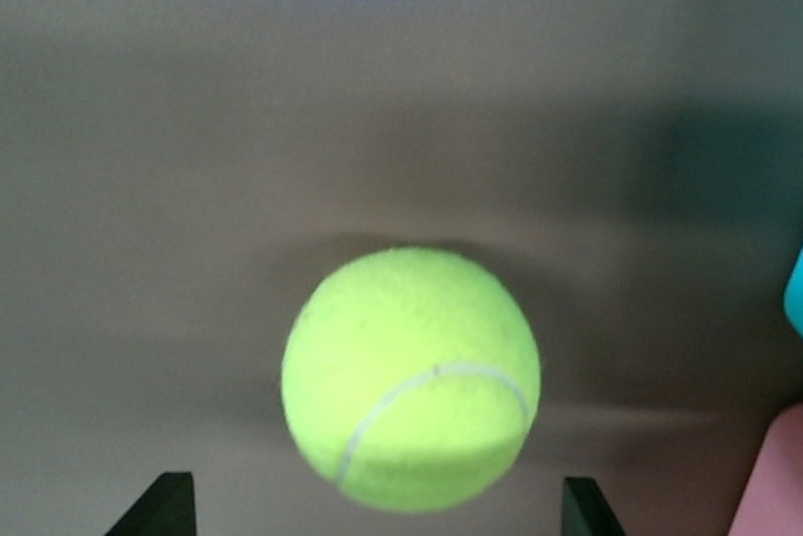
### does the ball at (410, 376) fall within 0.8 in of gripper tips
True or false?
False.

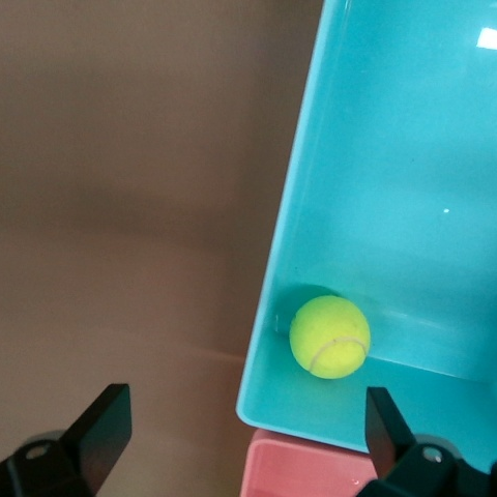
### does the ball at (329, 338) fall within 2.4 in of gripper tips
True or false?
False.

